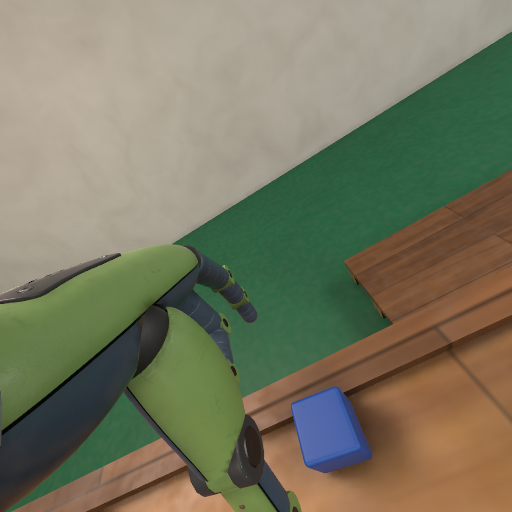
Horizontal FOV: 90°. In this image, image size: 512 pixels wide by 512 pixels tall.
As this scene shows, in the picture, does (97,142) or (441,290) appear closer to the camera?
(441,290)

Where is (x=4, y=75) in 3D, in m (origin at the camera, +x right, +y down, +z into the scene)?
(-1.764, -1.266, 1.775)

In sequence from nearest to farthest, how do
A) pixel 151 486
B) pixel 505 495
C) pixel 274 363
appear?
pixel 505 495 < pixel 151 486 < pixel 274 363

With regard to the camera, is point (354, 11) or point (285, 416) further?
point (354, 11)

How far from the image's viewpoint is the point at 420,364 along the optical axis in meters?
0.25

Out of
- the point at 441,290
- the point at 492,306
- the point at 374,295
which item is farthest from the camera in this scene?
the point at 374,295

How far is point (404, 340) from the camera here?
0.855ft

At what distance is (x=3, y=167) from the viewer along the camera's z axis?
6.868 ft

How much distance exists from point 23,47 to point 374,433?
274.3 centimetres

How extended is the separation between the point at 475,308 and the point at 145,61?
2.46 meters

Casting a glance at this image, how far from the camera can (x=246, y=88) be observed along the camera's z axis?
2.13m

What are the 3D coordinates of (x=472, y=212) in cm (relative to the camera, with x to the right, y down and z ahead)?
(99.2, -19.9, 116.0)

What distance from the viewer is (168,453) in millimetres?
304

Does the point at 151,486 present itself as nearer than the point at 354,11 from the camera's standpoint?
Yes

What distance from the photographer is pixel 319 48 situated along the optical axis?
207.0 centimetres

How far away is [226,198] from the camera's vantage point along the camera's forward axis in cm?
267.3

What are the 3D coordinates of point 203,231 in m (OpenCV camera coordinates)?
(-0.556, -0.260, 2.681)

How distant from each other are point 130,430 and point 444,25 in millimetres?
3863

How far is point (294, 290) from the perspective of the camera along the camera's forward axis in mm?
1574

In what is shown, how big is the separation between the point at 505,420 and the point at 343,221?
1652 mm

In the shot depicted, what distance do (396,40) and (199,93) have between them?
1.73 meters

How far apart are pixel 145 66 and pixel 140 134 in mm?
491

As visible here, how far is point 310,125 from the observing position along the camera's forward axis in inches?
95.04
